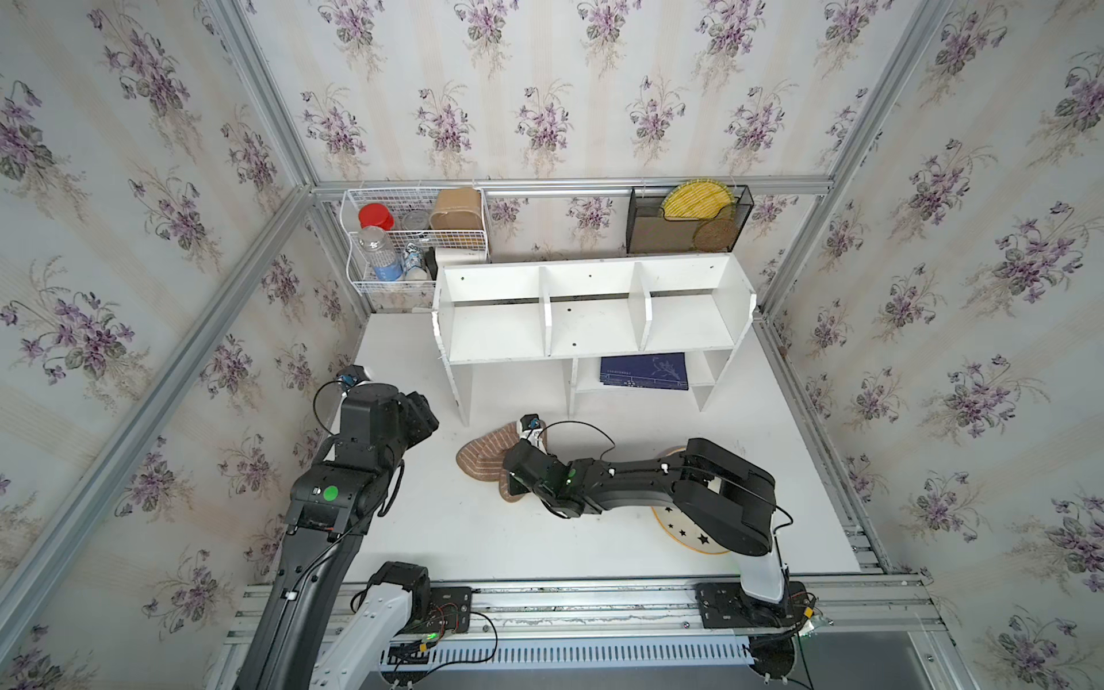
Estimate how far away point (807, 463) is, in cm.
94.1
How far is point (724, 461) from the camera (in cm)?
51.9
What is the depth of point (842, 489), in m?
0.927
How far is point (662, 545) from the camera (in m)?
0.819
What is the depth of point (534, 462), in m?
0.677
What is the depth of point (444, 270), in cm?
79.6
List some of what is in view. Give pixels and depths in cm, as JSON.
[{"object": "aluminium mounting rail", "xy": [885, 608], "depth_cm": 75.8}]
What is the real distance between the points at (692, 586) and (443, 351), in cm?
64.0
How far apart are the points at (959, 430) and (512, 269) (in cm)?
84.9
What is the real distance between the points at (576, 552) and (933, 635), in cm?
63.5
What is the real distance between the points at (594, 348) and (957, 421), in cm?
64.9
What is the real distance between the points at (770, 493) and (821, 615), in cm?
41.0
